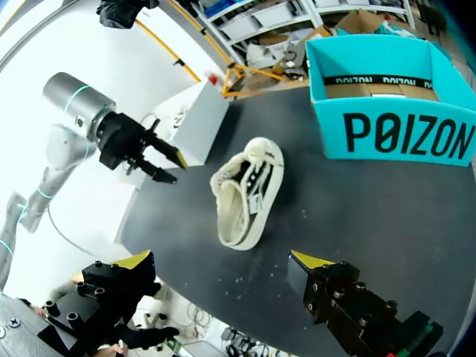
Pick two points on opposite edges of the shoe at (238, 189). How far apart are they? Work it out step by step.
Actual size ≈ 13.9 cm
Opposite edges: (210, 178), (273, 202)
Size in pixels = √((273 − 210)² + (202 − 178)²) = 67 px
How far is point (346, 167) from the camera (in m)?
0.30
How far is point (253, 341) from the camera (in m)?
0.72
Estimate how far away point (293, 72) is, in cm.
135.6
